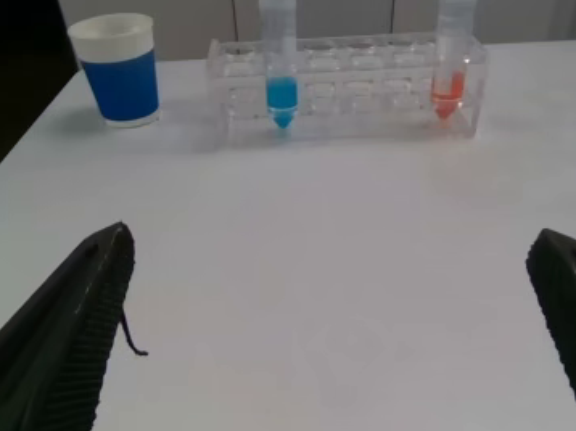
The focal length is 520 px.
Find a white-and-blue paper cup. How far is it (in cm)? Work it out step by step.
Position in the image: (115, 45)
Edges: (109, 16), (118, 126)
Span in pixels = √((118 − 109)² + (126 − 16)²) = 110 px
Actual span ≈ 10.5 cm
Depth = focal length × actual span / span in pixels = 520 × 10.5 / 110 = 49.6 cm
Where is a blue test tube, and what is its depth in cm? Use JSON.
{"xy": [275, 0], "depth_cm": 41.8}
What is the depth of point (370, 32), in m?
1.338
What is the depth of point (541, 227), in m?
0.366
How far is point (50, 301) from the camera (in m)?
0.091
